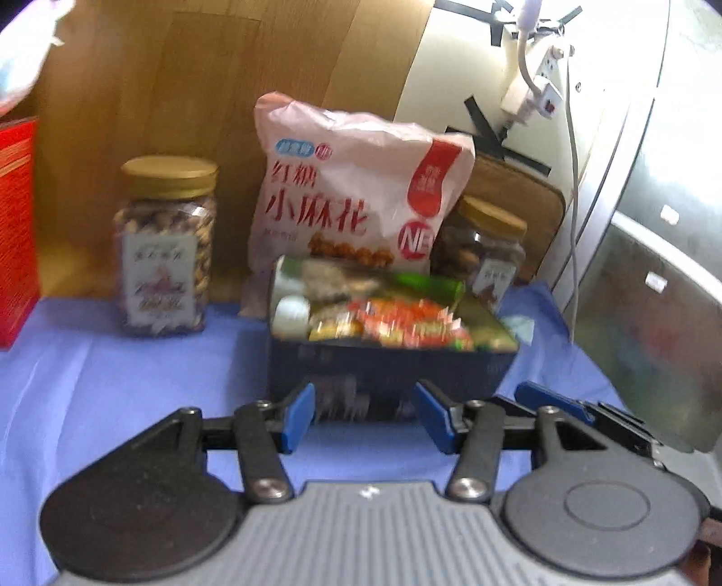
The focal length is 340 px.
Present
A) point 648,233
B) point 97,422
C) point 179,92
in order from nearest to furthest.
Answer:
point 97,422 < point 179,92 < point 648,233

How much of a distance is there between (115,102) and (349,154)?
9.83 inches

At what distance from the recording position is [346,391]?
0.237 m

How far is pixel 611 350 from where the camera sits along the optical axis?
487mm

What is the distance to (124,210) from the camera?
8.30 inches

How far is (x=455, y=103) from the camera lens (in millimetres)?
356

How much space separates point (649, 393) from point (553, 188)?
393 millimetres

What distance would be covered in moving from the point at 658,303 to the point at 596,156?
11.50 inches

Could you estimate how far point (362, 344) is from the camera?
21.9cm

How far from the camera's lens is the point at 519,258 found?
1.273 ft

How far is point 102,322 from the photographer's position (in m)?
0.255

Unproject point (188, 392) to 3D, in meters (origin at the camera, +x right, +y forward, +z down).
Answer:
(-0.144, 0.235, 0.066)

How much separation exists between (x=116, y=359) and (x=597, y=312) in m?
0.700

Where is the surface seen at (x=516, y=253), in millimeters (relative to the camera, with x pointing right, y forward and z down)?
(181, 383, -70)

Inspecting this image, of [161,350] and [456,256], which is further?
[456,256]

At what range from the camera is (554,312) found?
0.527 m

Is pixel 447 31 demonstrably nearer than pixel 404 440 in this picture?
No

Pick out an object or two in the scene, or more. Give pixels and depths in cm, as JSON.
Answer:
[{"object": "blue cloth", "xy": [113, 383], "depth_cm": 20.6}, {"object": "big pink bag", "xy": [357, 189], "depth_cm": 30.3}, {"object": "dark box", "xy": [388, 368], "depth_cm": 23.4}, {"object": "gold-lidded jar", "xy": [165, 244], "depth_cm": 23.3}, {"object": "orange-red snack packet", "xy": [406, 321], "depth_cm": 26.6}]
